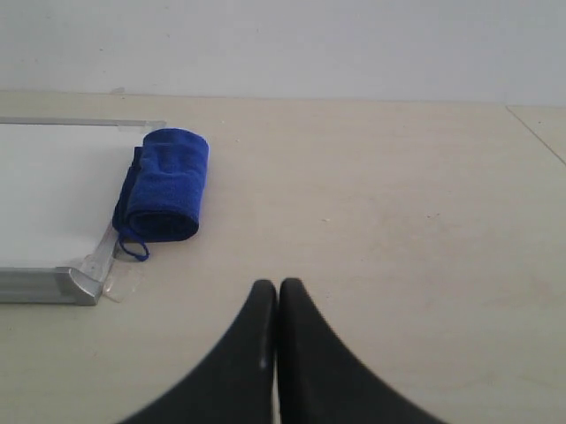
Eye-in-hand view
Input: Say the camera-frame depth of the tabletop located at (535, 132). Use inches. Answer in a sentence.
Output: Seen from the camera, the tabletop located at (535, 132) lies at a depth of 23.8 inches.
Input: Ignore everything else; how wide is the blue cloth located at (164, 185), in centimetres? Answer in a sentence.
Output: The width across the blue cloth located at (164, 185) works out to 8.1 centimetres.
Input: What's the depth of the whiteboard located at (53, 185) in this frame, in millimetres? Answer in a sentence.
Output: The whiteboard located at (53, 185) sits 467 millimetres from the camera.
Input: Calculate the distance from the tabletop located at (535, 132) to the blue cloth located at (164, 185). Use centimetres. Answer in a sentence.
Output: distance from the tabletop located at (535, 132) to the blue cloth located at (164, 185) is roughly 50.6 centimetres
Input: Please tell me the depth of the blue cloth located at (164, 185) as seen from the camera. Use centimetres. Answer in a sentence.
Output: The distance from the camera to the blue cloth located at (164, 185) is 40.2 centimetres.
